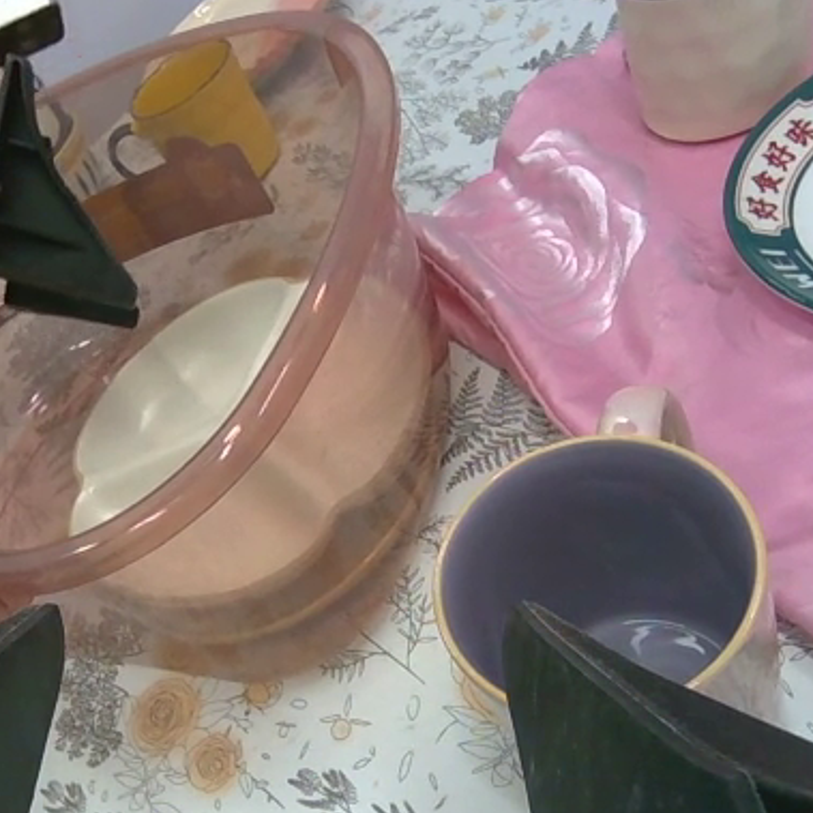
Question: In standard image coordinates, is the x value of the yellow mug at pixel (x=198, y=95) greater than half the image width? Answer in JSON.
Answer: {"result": "no"}

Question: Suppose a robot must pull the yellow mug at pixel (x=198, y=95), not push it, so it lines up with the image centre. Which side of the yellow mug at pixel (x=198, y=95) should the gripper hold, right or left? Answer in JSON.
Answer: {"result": "right"}

